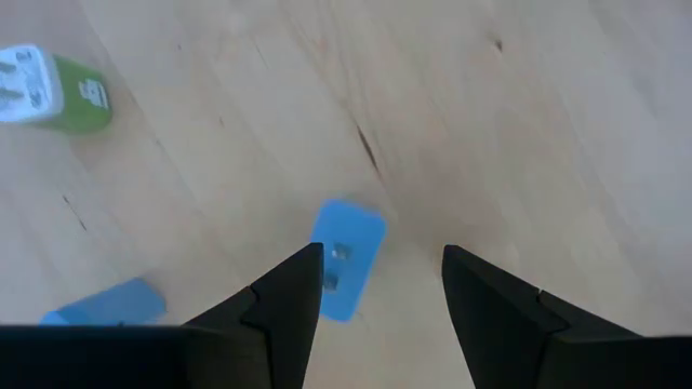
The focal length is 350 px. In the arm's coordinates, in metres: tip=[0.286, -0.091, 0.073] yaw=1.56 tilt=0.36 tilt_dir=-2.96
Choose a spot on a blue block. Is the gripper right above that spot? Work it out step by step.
Blue block: at (349, 230)
Where the gripper would land: (380, 244)
Gap right in the picture ≈ -0.012 m
Gap up in the picture ≈ 0.006 m
Picture right, in the arm's axes = (cos(yaw), sin(yaw)) = (cos(1.56), sin(1.56)) = (0.011, 1.000)
Picture up, in the arm's axes = (-sin(yaw), cos(yaw)) = (-1.000, 0.011)
Move = gap right · picture right + gap up · picture up = -0.012 · (0.011, 1.000) + 0.006 · (-1.000, 0.011) = (-0.006, -0.012) m
Goal = tip + move = (0.286, -0.091) + (-0.006, -0.012) = (0.280, -0.103) m
Distance to move = √((-0.006)² + (-0.012)²) = 0.013 m
Lined up (within 0.02 m)? 0.013 < 0.02, so yes
